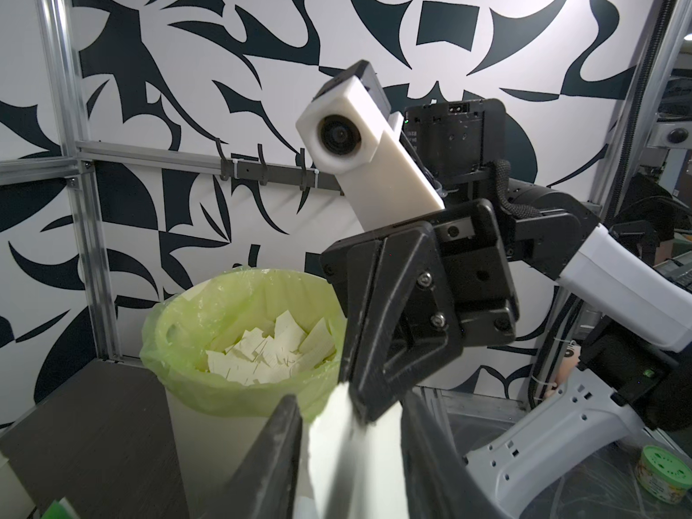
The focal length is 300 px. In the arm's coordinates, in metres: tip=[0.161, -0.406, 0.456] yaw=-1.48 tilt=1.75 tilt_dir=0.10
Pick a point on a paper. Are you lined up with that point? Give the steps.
Paper: at (339, 456)
Spot straight below the gripper: (344, 430)
Offset right in the image ≈ 0.000 m
Offset up in the image ≈ -0.004 m
Image right, in the arm's axes = (cos(yaw), sin(yaw)) = (cos(-1.48), sin(-1.48)) = (0.091, -0.996)
Image up, in the arm's axes = (-sin(yaw), cos(yaw)) = (0.996, 0.091)
Move = offset right · image right + offset up · image up = 0.000 · (0.091, -0.996) + (-0.004) · (0.996, 0.091) = (-0.004, 0.000) m
New position = tip + move = (0.161, -0.406) + (-0.004, 0.000) = (0.157, -0.406) m
Length of the move = √((-0.004)² + 0.000²) = 0.004 m
Lined up (within 0.02 m)? 0.004 < 0.02, so yes
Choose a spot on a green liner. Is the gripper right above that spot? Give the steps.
Green liner: at (233, 308)
Spot straight below the gripper: (344, 430)
Offset right in the image ≈ -0.169 m
Offset up in the image ≈ 0.362 m
Image right, in the arm's axes = (cos(yaw), sin(yaw)) = (cos(-1.48), sin(-1.48)) = (0.091, -0.996)
Image up, in the arm's axes = (-sin(yaw), cos(yaw)) = (0.996, 0.091)
Move = offset right · image right + offset up · image up = -0.169 · (0.091, -0.996) + 0.362 · (0.996, 0.091) = (0.345, 0.201) m
New position = tip + move = (0.161, -0.406) + (0.345, 0.201) = (0.506, -0.205) m
Length of the move = √(0.345² + 0.201²) = 0.399 m
Lined up (within 0.02 m)? 0.399 ≥ 0.02, so no
